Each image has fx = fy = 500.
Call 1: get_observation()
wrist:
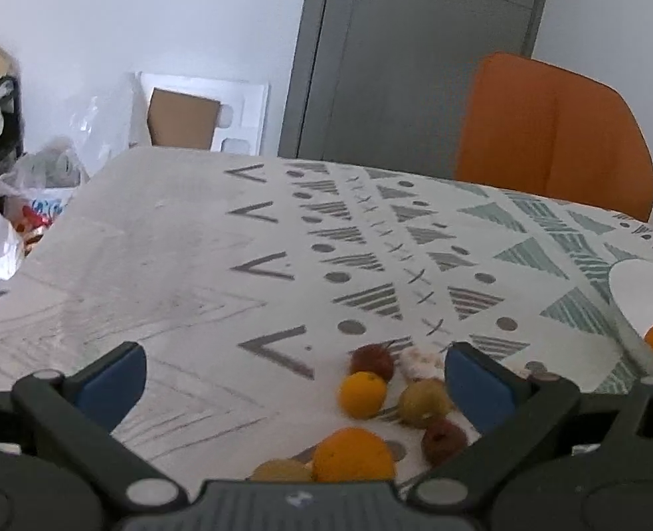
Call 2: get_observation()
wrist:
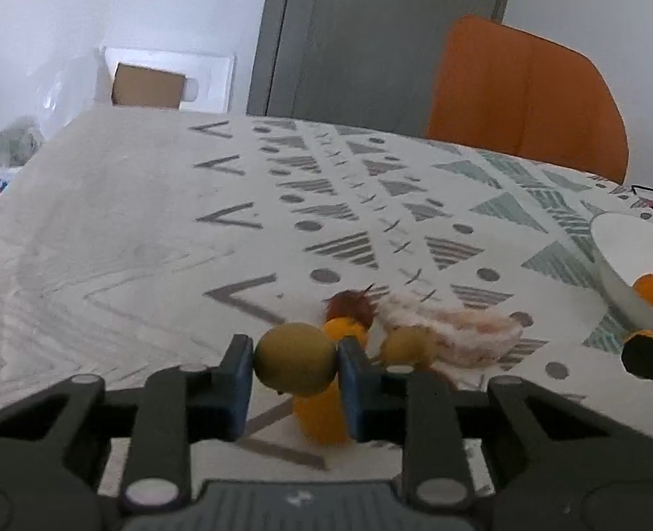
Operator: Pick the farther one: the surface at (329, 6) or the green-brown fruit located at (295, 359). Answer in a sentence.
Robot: That would be the surface at (329, 6).
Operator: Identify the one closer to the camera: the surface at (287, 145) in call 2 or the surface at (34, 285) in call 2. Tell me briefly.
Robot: The surface at (34, 285) in call 2.
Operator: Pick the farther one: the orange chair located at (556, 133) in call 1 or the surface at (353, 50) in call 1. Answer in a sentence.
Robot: The surface at (353, 50) in call 1 sits farther back.
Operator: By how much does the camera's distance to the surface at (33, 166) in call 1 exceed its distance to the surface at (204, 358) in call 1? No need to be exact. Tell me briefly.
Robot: Close to 4 feet.
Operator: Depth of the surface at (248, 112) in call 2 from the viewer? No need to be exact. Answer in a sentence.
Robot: I'd say 6 feet.
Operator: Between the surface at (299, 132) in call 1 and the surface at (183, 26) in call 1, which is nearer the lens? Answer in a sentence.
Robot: The surface at (183, 26) in call 1 is in front.
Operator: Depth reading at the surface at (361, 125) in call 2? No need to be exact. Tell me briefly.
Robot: Approximately 6 feet.
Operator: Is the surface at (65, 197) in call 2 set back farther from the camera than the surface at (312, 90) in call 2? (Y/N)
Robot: N
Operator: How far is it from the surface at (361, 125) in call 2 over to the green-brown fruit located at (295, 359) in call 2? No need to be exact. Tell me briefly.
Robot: ~6 feet
